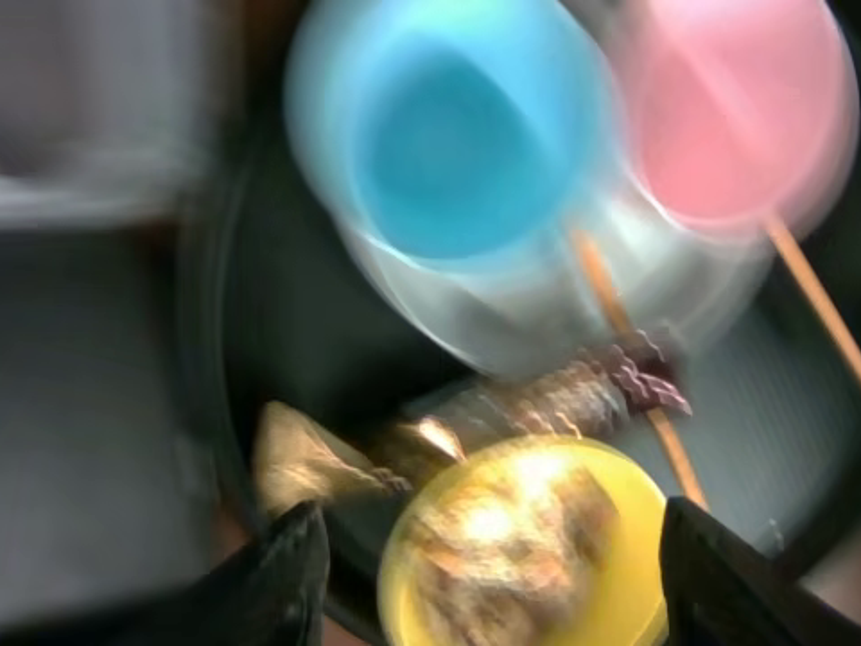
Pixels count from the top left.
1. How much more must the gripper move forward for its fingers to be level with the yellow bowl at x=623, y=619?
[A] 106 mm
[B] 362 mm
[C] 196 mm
A
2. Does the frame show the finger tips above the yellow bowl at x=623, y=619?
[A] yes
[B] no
A
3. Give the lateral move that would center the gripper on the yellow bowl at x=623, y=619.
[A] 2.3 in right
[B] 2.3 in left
A
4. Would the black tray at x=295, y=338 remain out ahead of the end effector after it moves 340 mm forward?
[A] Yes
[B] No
B
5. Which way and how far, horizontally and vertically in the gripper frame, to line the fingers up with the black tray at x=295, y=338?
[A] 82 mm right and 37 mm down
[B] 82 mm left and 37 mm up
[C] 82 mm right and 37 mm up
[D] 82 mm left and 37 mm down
D
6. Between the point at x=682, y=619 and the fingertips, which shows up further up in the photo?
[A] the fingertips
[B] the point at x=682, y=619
A
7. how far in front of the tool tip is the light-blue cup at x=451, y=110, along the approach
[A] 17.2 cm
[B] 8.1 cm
A
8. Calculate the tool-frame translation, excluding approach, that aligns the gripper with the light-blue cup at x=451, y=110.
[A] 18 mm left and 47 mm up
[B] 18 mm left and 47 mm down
A
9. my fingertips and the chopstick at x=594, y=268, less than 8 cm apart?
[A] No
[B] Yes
A
